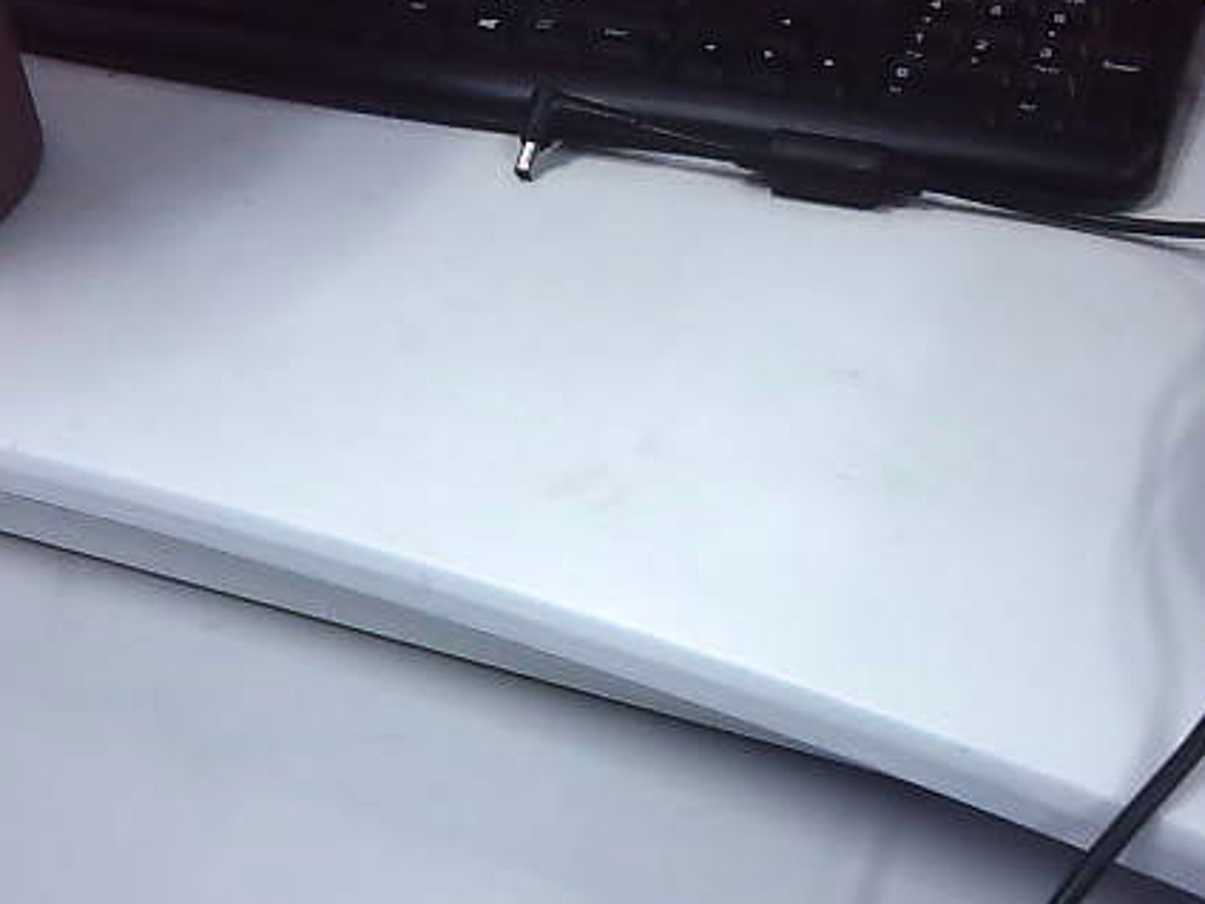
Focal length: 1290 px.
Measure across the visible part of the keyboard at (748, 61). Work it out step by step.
Actual size ≈ 36.9 cm
Endpoints: (86, 61), (1186, 61)
Apparent size = 1186 - 86 = 1100 px
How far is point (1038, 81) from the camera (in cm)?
37.9
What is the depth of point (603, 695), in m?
0.307
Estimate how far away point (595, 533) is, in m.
0.291
